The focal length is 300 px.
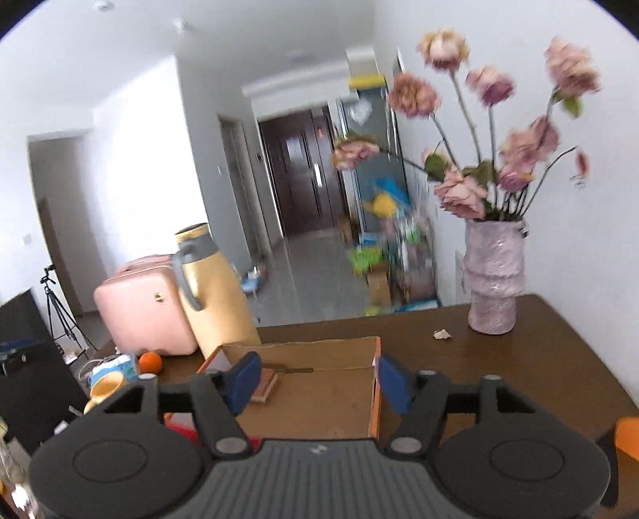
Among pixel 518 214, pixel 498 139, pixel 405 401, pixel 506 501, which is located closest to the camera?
pixel 506 501

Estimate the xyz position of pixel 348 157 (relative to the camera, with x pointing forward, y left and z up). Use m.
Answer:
(0.389, -0.039, 0.182)

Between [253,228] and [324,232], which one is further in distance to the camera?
[324,232]

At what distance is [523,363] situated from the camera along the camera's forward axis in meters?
0.440

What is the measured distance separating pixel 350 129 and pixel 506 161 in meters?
2.747

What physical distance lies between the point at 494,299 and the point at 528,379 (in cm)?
17.2

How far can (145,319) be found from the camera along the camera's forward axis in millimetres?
653

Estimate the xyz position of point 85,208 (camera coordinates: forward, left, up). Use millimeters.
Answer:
(2826, 3008, 1009)

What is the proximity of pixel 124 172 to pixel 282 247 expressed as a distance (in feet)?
8.807

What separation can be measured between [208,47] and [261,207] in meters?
2.468

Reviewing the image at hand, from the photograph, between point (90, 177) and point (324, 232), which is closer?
point (90, 177)

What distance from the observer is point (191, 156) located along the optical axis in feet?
8.175

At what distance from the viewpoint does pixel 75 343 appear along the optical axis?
6.627 feet

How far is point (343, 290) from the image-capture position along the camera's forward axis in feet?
9.195

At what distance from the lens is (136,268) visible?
2.191ft

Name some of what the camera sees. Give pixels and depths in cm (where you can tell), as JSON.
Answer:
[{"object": "cup", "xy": [106, 389]}, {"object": "pink case", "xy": [141, 306], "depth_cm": 64.0}, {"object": "sponge", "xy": [267, 383]}, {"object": "yellow flask", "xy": [213, 291], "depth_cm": 56.6}]

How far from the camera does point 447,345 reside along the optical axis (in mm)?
554

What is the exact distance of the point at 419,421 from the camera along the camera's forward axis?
0.235 ft
